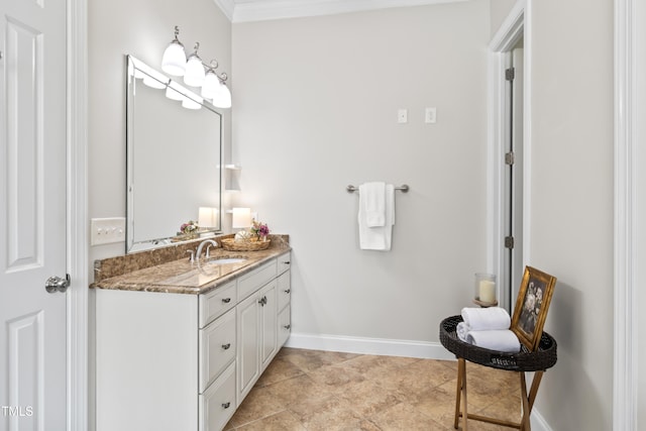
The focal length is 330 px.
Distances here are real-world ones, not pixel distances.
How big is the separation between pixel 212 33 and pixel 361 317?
2418 mm

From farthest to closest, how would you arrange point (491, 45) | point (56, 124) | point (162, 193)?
point (491, 45), point (162, 193), point (56, 124)

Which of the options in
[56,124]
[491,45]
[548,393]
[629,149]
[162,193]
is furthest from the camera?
[491,45]

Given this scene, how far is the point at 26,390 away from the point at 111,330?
1.03ft

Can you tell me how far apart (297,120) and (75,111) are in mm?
1596

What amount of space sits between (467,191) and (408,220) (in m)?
0.48

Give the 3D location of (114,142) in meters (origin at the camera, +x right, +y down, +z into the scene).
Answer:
(-0.98, -0.34, 1.57)

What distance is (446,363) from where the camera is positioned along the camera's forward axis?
244 cm

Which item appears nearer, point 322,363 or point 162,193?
point 162,193

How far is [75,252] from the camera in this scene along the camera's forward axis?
136 centimetres

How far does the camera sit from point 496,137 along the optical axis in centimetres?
237

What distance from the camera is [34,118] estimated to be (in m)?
1.22

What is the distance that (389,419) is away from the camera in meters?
1.80

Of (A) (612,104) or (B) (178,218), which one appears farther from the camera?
(B) (178,218)

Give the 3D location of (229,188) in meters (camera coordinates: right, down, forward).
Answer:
(-0.76, -0.22, 2.73)

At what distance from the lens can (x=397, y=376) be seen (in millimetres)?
2246

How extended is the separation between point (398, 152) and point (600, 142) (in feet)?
4.71

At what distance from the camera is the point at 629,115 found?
103 centimetres

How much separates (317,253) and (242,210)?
686mm

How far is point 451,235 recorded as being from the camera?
98.3 inches

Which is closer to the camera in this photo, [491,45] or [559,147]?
[559,147]

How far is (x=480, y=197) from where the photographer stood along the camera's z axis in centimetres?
245

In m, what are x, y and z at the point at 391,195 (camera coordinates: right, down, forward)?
(0.51, -0.15, 2.48)
